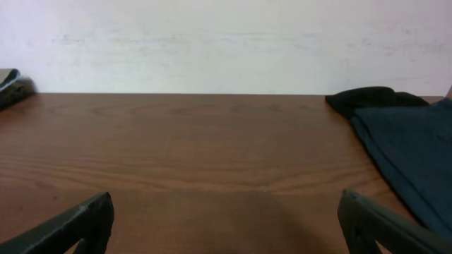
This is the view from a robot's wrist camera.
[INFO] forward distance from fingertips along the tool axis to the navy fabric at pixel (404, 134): 11.0 in
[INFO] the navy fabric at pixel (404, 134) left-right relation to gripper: right
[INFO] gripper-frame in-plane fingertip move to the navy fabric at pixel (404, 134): right by 12.2 in, down by 4.1 in
